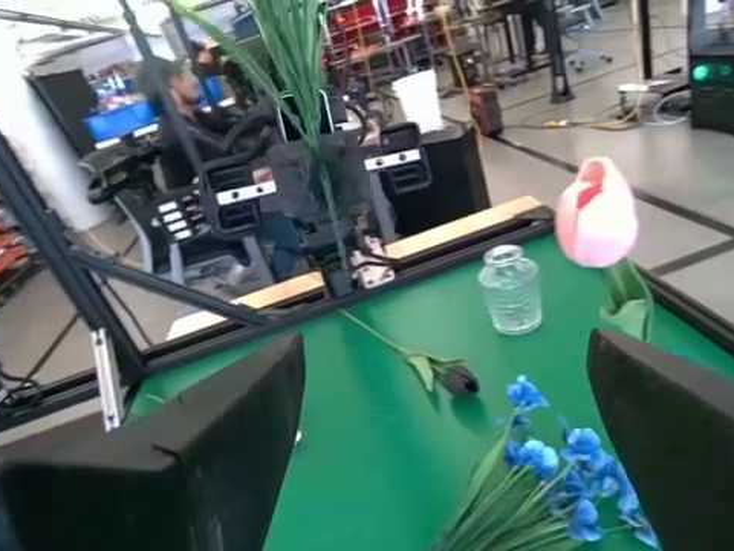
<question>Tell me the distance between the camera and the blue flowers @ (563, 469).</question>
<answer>roughly 39.3 centimeters</answer>
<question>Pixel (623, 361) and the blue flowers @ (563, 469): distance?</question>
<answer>roughly 35.4 centimeters</answer>
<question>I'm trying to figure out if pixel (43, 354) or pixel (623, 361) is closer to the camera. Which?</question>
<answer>pixel (623, 361)</answer>
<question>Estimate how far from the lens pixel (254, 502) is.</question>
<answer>roughly 8.1 centimeters</answer>
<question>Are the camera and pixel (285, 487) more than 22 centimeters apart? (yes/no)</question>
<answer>yes</answer>
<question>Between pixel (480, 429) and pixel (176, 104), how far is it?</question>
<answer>roughly 214.8 centimeters</answer>
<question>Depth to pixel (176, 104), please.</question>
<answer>roughly 220.7 centimeters</answer>
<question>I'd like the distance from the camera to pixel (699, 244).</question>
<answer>roughly 214.8 centimeters</answer>
